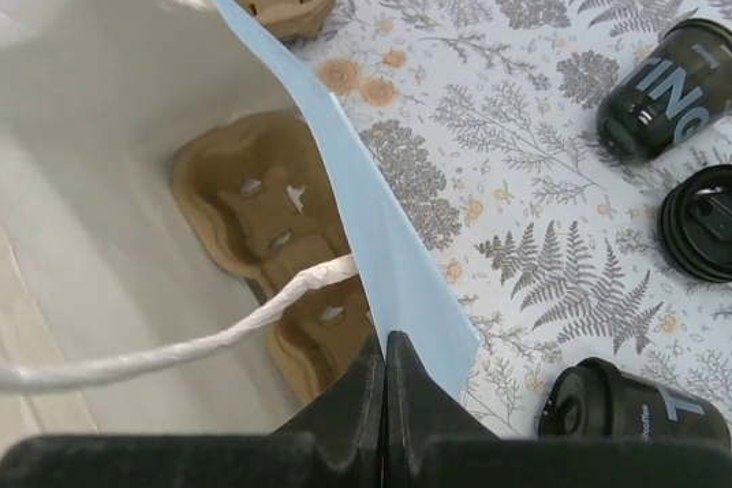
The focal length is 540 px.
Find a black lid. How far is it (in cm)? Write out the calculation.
Position in the image: (727, 226)
Edge pixels: (726, 166), (726, 280)
Size in the image = 280 - 166 = 114 px
True size ~ 9.1 cm
Distance = focal length * true size / size in the image = 540 * 9.1 / 114 = 43.1 cm
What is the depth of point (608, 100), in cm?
44.0
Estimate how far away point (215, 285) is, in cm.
30.4
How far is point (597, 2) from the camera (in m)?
0.52
